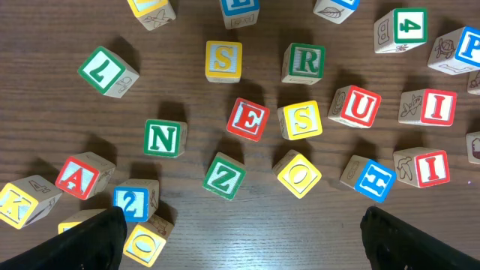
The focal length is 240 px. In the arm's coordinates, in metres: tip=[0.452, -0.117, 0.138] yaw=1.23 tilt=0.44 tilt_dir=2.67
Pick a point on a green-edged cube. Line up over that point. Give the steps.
Green-edged cube: pixel (226, 175)
Where the gripper would land: (232, 171)
Gap right in the picture ≈ -0.006 m
Gap up in the picture ≈ -0.002 m
Picture right, in the arm's axes = (cos(yaw), sin(yaw)) = (cos(1.23), sin(1.23)) = (0.334, 0.942)
Picture up, in the arm's axes = (-sin(yaw), cos(yaw)) = (-0.942, 0.334)
Move = gap right * picture right + gap up * picture up = -0.006 * (0.334, 0.942) + (-0.002) * (-0.942, 0.334) = (0.000, -0.006) m
Target = tip + move = (0.452, -0.117) + (0.000, -0.006) = (0.452, -0.123) m
Distance to move = sqrt(0.000^2 + (-0.006)^2) = 0.006 m
Lined up before the move (within 0.02 m)? 0.006 < 0.02, so yes
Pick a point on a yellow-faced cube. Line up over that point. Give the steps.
Yellow-faced cube: pixel (223, 52)
Where the gripper would land: (232, 171)
Gap right in the picture ≈ -0.008 m
Gap up in the picture ≈ 0.101 m
Picture right, in the arm's axes = (cos(yaw), sin(yaw)) = (cos(1.23), sin(1.23)) = (0.334, 0.942)
Picture up, in the arm's axes = (-sin(yaw), cos(yaw)) = (-0.942, 0.334)
Move = gap right * picture right + gap up * picture up = -0.008 * (0.334, 0.942) + 0.101 * (-0.942, 0.334) = (-0.098, 0.026) m
Target = tip + move = (0.452, -0.117) + (-0.098, 0.026) = (0.354, -0.091) m
Distance to move = sqrt((-0.098)^2 + 0.026^2) = 0.101 m
Lined up before the move (within 0.02 m)? 0.101 >= 0.02, so no
